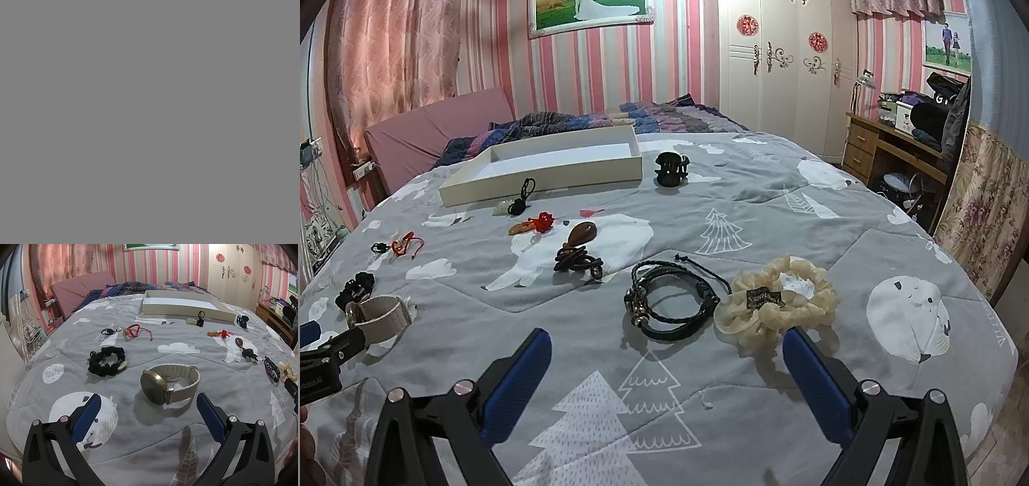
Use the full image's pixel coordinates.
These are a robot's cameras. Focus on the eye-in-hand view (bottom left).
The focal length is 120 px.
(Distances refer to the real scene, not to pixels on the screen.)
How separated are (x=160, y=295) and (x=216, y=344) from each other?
1.255ft

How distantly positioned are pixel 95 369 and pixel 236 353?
279 mm

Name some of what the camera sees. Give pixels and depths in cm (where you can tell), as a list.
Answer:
- red cord bracelet (136, 330)
- small black ring charm (108, 331)
- jade pendant (191, 321): 28.7 cm
- black scrunchie (107, 363)
- beige strap (168, 381)

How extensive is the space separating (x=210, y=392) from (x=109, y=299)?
0.575 meters

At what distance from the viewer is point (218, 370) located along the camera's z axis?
0.175m

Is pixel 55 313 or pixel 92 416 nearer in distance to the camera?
pixel 92 416

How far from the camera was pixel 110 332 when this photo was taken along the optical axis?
0.257 metres

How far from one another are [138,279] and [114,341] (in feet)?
9.835

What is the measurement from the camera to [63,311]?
1089mm

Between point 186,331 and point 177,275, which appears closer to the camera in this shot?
point 186,331

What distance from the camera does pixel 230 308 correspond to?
17.18 inches

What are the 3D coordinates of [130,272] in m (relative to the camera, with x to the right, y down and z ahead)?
(-0.446, -2.311, 2.223)

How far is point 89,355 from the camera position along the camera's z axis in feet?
0.687

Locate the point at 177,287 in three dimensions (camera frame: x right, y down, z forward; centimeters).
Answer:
(52.3, -140.4, 175.6)

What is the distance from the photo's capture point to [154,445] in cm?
10.4

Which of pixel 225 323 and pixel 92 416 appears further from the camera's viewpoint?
pixel 225 323

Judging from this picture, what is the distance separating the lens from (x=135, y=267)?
6.924ft

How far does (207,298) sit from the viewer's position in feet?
1.501
